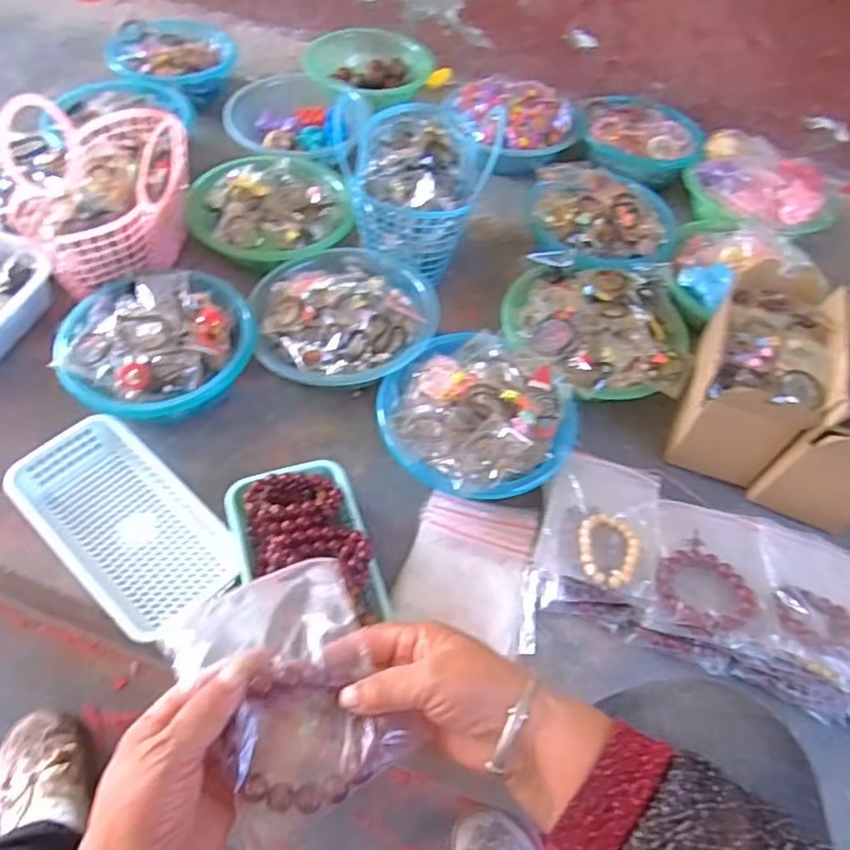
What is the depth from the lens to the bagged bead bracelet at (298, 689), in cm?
37.6
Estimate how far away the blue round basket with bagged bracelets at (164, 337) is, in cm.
77.6
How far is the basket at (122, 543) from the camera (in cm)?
68.9
